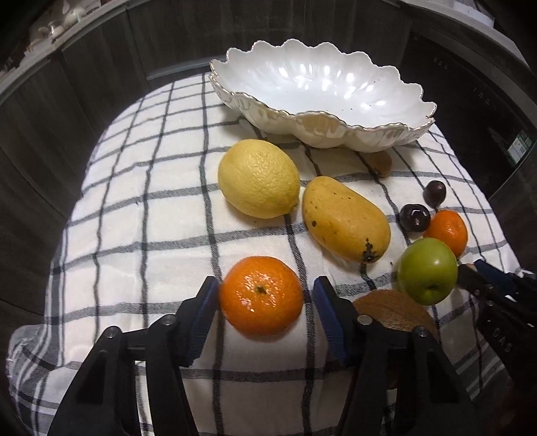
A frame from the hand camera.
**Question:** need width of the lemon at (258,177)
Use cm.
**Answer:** 5.6 cm

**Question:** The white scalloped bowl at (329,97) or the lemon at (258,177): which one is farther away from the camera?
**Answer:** the white scalloped bowl

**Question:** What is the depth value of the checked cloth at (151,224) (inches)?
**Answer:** 6.3 in

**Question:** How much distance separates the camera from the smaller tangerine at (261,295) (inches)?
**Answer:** 3.8 in

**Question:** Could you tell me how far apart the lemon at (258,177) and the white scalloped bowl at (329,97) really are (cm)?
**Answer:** 22.3 cm

